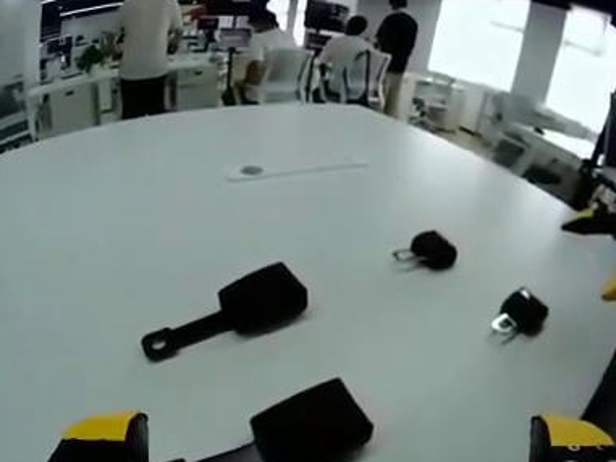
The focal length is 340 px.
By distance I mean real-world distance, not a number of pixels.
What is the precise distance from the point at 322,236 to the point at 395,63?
10.970 feet

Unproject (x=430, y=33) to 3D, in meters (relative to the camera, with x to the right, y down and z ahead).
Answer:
(2.035, -3.486, 4.957)

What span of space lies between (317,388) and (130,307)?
21.1cm

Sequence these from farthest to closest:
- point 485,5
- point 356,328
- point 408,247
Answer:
point 485,5, point 408,247, point 356,328

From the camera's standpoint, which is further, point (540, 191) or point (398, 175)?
point (540, 191)

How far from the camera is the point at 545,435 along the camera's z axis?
0.072 meters

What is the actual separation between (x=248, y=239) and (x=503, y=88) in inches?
208.93

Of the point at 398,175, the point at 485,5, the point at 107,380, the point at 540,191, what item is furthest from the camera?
the point at 485,5

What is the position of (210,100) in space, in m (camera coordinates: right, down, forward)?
(-0.924, -1.229, 2.981)

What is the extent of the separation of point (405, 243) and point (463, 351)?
0.194 m

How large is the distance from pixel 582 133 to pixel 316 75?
3524 millimetres

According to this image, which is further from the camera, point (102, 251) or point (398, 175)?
point (398, 175)

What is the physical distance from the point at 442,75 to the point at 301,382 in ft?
18.860

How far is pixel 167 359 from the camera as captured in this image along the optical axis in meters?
0.264

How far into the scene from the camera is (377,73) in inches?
115.74

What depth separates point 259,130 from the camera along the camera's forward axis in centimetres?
87.3

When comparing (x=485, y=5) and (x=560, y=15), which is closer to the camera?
(x=560, y=15)

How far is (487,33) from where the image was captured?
417.2 centimetres

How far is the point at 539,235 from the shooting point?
539 millimetres

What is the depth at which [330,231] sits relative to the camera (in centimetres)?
46.9

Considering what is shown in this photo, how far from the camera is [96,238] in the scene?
0.405 meters

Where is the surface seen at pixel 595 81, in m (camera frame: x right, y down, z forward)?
(3.768, -2.132, 3.055)

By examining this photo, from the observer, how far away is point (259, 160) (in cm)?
67.6
